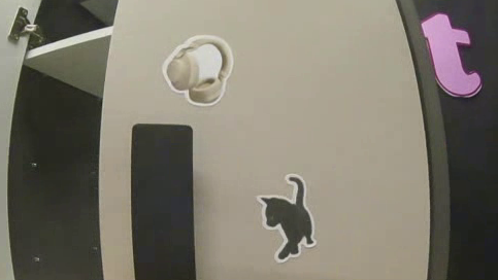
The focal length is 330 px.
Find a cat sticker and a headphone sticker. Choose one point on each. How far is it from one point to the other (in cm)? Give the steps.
Cat sticker: at (287, 217), depth ≈ 22.0 cm
Headphone sticker: at (198, 70), depth ≈ 23.0 cm
Difference in the image plane ≈ 13.5 cm
Depth difference = 23.0 − 22.0 = 1.0 cm
Straight-line distance = √(difference in the image plane² + depth difference²) = √(13.5² + 1.0²) = 13.5 cm
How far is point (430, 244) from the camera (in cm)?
21.6
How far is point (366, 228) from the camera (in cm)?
21.8
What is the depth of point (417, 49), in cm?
23.3
